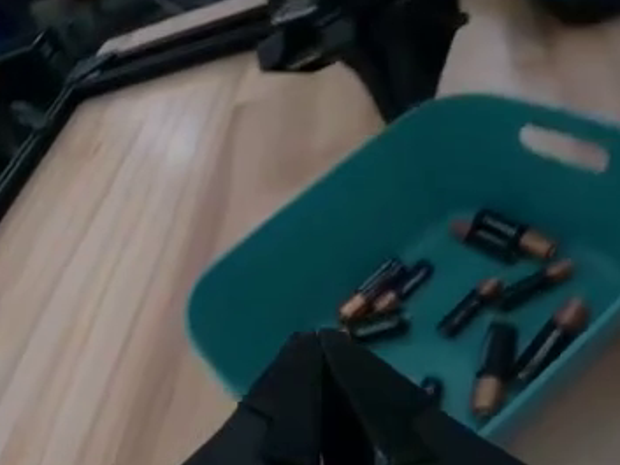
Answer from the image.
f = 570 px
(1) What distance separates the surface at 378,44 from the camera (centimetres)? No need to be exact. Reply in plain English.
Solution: Approximately 33 cm.
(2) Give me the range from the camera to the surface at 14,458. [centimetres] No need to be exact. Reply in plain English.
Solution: Roughly 33 cm.
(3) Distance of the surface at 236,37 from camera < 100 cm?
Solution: yes
